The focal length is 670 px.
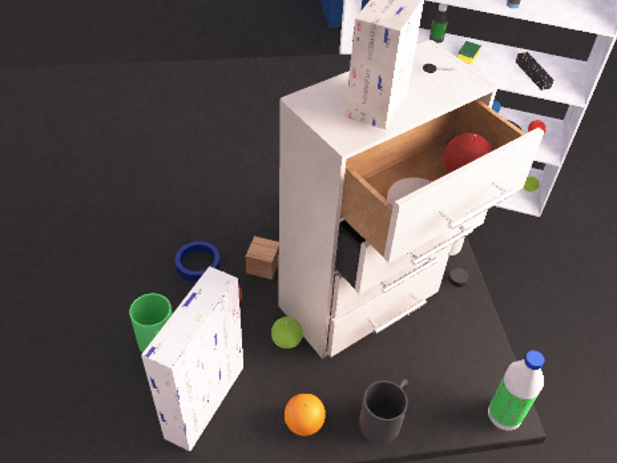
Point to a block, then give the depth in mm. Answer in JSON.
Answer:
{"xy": [262, 257], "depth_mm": 1430}

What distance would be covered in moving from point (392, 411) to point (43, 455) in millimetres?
631

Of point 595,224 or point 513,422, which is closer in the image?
point 513,422

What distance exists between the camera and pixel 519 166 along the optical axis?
1041mm

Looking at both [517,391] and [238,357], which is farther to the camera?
[238,357]

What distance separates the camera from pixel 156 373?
1024 mm

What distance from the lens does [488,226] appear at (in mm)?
2660

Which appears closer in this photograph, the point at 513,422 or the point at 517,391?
the point at 517,391

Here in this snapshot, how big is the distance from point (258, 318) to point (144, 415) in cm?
29.7

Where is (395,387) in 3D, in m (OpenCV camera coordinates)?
(0.157, 0.282, 1.205)

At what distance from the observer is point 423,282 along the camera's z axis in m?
1.37

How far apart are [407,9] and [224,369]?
0.69 metres

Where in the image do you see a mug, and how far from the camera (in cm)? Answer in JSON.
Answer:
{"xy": [149, 314], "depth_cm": 133.7}

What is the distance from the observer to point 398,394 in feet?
3.97

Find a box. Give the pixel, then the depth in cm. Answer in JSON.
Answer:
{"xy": [382, 56], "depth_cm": 90.1}

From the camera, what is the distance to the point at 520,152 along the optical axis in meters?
1.01

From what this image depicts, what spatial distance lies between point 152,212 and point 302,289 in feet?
1.65

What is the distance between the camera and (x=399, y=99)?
1.00 m

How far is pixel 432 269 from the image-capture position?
4.441 ft

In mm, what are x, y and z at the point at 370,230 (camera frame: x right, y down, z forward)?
(92, -1, 989)
